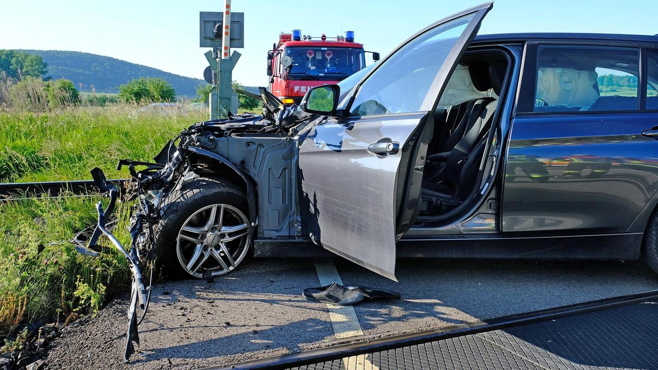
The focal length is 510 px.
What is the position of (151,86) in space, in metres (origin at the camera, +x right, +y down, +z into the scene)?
(-18.28, -10.15, 53.03)

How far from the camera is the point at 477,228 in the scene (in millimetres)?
3527

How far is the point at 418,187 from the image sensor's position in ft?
9.83

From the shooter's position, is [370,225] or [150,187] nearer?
[370,225]

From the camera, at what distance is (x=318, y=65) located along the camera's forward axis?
1381cm

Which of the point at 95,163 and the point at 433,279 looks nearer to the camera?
the point at 433,279

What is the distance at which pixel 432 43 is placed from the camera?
3207mm

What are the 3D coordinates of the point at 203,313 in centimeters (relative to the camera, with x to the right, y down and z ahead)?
(-79, 81, 325)

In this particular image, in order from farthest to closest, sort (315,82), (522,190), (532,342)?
(315,82) → (522,190) → (532,342)

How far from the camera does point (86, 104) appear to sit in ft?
37.2

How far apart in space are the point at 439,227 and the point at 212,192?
162 centimetres

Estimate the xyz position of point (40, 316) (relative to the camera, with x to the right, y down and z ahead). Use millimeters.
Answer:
(-1753, 802, 3123)

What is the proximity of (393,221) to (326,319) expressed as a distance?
2.73ft

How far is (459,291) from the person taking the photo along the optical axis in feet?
12.0

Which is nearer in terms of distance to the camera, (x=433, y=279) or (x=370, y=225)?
(x=370, y=225)

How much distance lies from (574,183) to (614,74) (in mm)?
927

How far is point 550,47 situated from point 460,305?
192cm

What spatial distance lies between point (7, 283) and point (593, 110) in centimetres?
405

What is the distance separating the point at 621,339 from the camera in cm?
285

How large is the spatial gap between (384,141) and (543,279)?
1.96 meters

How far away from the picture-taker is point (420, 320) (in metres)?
3.16

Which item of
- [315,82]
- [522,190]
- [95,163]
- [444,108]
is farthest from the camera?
[315,82]

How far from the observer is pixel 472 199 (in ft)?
11.7
